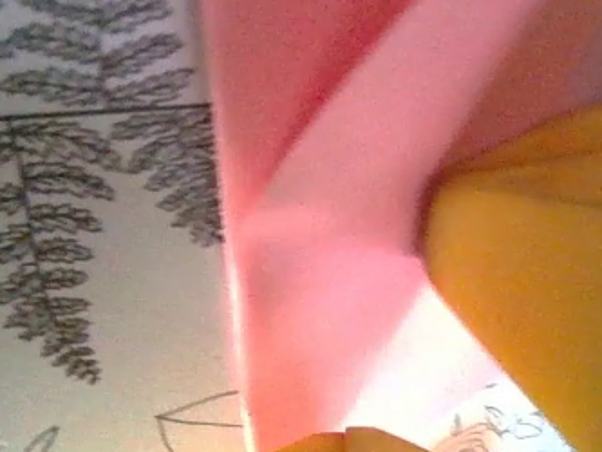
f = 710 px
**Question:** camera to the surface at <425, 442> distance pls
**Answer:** 121 mm

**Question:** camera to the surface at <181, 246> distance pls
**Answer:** 74 mm

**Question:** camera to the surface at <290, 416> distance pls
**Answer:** 96 mm

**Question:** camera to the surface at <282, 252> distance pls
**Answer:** 83 mm

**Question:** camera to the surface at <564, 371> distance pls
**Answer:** 77 mm

